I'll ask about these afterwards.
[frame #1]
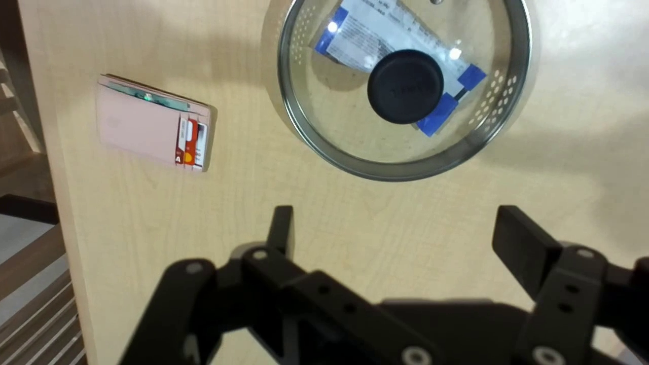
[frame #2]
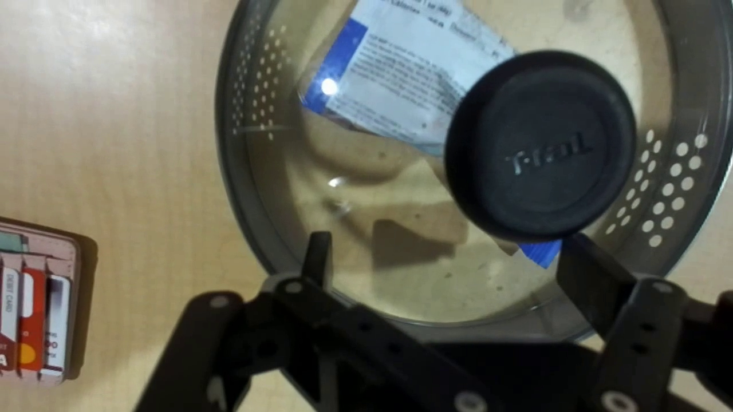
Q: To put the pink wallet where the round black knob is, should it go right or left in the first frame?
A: Right
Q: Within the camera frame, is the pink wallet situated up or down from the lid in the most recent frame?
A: Down
